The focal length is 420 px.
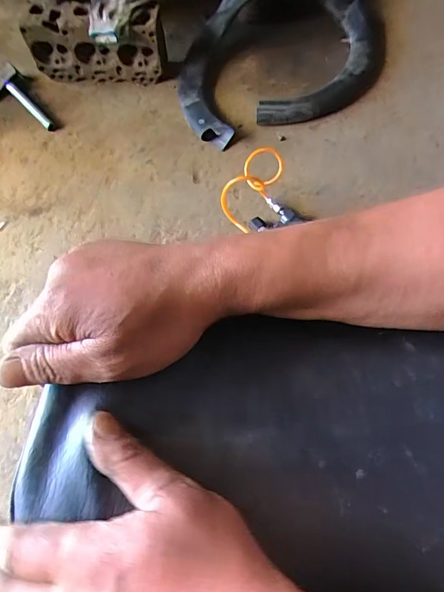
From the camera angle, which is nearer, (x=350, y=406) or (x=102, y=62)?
(x=350, y=406)

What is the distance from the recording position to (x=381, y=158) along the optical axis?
1179 mm

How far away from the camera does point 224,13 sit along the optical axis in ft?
4.833

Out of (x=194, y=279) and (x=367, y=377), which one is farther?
(x=367, y=377)

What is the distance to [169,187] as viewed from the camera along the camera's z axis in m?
1.152

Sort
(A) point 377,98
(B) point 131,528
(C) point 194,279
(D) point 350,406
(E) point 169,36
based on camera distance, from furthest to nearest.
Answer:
(E) point 169,36 → (A) point 377,98 → (D) point 350,406 → (C) point 194,279 → (B) point 131,528

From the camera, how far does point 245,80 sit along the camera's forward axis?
4.309 feet

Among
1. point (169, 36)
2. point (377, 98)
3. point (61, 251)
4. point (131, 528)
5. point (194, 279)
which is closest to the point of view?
point (131, 528)

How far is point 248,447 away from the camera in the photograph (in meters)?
0.250

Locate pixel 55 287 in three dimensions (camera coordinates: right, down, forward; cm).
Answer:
(-9.1, -0.5, 22.9)

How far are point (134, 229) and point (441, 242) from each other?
955 millimetres

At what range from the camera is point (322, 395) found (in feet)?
0.857

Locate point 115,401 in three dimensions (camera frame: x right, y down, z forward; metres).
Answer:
(-0.063, 0.063, 0.252)

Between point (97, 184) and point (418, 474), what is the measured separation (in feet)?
3.653

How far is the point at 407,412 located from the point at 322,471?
63mm

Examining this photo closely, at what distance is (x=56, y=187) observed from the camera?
1.150 meters

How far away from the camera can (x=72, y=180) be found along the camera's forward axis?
112.5 cm

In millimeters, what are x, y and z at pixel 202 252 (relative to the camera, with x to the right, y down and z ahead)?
(-11, -25, 244)

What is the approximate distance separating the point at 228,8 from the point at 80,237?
0.994m

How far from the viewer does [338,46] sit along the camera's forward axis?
4.581 ft

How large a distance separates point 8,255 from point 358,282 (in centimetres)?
101.8

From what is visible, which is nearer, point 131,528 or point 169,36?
point 131,528

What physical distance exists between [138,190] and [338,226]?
3.209 feet
